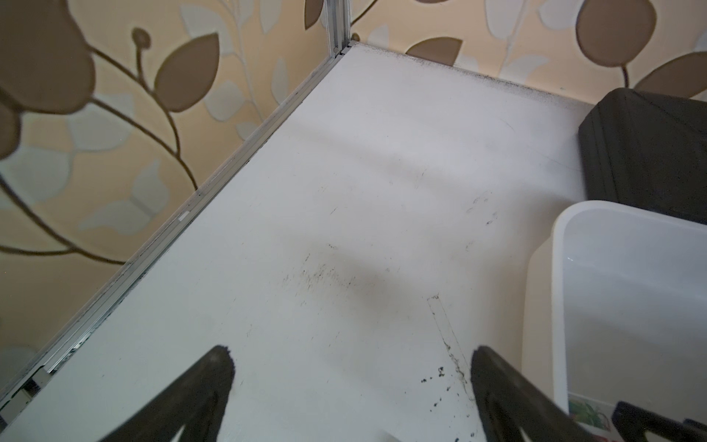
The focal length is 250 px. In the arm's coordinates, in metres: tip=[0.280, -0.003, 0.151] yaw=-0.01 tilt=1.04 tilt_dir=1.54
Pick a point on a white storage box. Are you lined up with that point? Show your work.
White storage box: at (615, 326)
Where the gripper would land, going straight down: (349, 375)
Gap right in the picture: about 0.244 m
Gap up in the picture: about 0.034 m
Picture right, in the arm's axes = (cos(yaw), sin(yaw)) = (cos(-0.01), sin(-0.01)) = (1.000, -0.010)
Picture up, in the arm's axes = (-sin(yaw), cos(yaw)) = (0.010, 1.000)
Move = gap right * picture right + gap up * picture up = 0.244 * (1.000, -0.010) + 0.034 * (0.010, 1.000) = (0.244, 0.032) m
Goal = tip + move = (0.280, -0.003) + (0.244, 0.032) = (0.524, 0.029) m
Distance to move = sqrt(0.244^2 + 0.032^2) = 0.246 m
Lined up (within 0.02 m)? 0.246 >= 0.02, so no
